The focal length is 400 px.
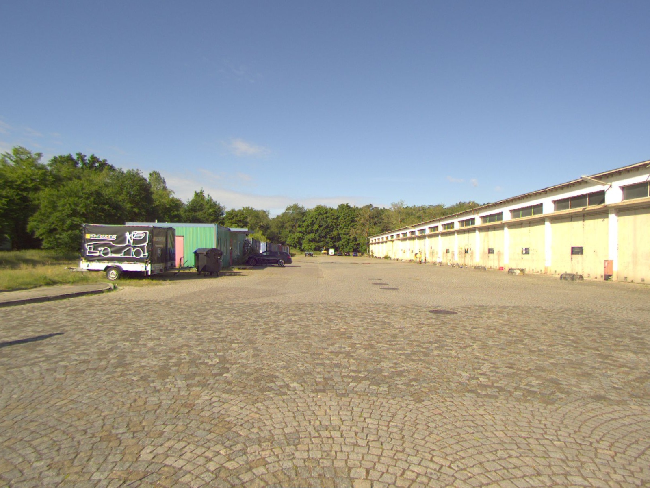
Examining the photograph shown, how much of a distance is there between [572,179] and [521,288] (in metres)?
13.1

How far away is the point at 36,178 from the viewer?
6366 centimetres

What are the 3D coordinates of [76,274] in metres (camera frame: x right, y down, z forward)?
(-9.44, 1.12, 14.71)

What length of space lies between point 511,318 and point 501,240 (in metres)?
28.5

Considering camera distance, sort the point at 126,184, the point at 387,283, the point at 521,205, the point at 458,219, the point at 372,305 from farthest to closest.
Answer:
the point at 126,184 > the point at 458,219 > the point at 521,205 > the point at 387,283 > the point at 372,305

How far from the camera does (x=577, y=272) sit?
21.5m

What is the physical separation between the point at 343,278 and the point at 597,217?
15354 millimetres

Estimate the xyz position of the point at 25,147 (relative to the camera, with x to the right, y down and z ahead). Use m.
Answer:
(-51.62, -15.94, 66.46)

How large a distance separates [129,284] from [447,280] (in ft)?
46.7

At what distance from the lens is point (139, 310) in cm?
854

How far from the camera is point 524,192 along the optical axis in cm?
3088

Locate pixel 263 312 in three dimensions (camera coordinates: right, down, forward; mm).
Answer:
(-1340, 1427, 8615)

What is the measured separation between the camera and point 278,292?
1256 centimetres

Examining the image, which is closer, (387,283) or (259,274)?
(387,283)

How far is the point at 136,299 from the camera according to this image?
34.3 feet

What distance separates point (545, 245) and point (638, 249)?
25.5 feet

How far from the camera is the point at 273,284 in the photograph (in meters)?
15.0

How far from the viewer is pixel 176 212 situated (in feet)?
255

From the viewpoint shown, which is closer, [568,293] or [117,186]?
[568,293]

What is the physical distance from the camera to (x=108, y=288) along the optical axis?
12522mm

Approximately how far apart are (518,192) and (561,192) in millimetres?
5046

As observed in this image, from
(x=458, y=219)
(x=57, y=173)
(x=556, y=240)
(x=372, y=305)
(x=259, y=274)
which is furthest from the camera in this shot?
(x=57, y=173)
